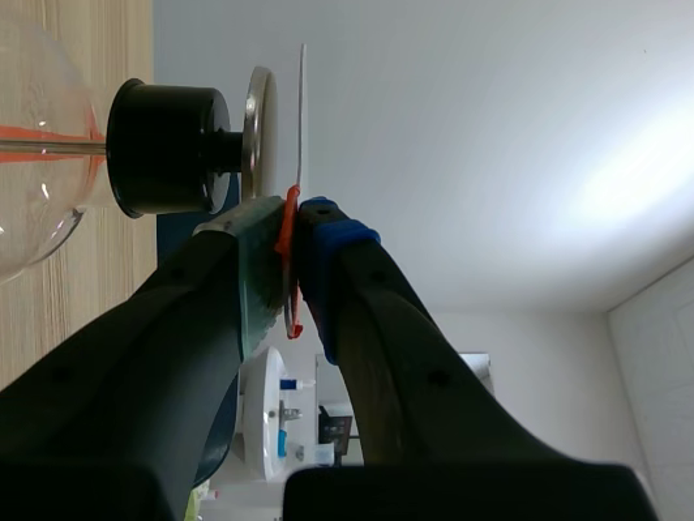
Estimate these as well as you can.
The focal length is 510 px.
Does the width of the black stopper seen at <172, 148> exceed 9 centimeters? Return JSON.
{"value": false}
